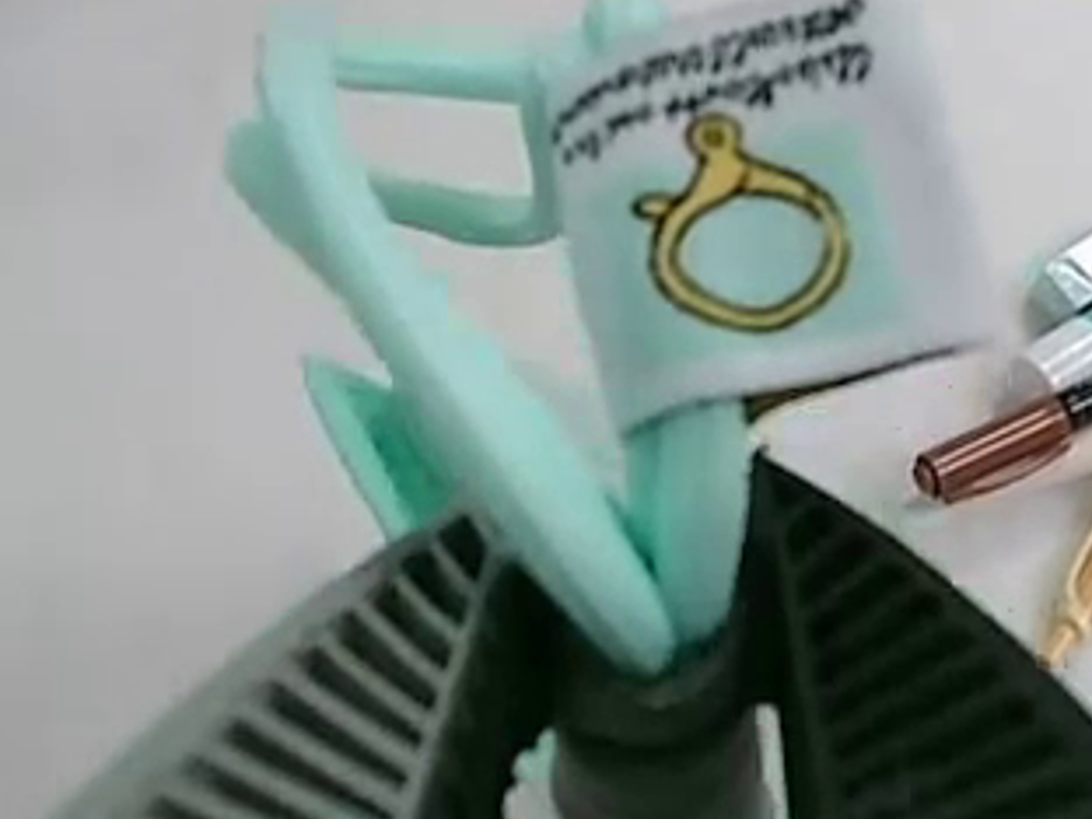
the paper tag at (761, 194), width For the paper tag at (761, 194), the width is 2.9 cm.
